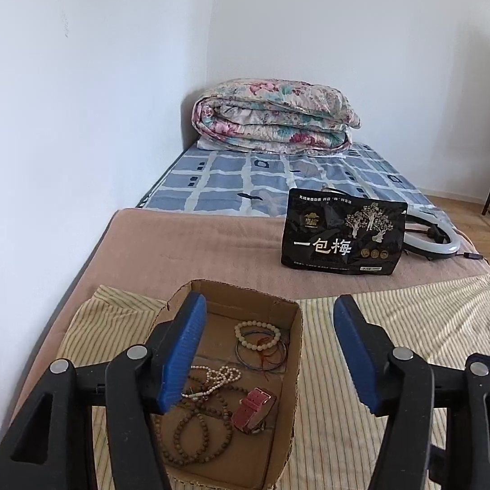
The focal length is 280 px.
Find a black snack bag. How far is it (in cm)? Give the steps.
Pixel: (343, 232)
Edge pixels: (340, 274), (350, 194)
Apparent size = sqrt((350 - 340)^2 + (274 - 194)^2) = 81 px
Actual size: about 15.4 cm
Distance = focal length * actual size / apparent size = 280 * 15.4 / 81 = 53.2 cm
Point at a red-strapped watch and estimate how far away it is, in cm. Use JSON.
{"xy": [253, 407], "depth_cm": 23.7}
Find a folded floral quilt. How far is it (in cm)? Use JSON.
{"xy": [276, 115], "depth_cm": 112.6}
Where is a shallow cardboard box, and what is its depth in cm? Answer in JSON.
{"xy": [293, 376], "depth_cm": 28.6}
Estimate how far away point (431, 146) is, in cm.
167.5
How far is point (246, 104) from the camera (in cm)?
107.3
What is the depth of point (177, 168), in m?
0.976
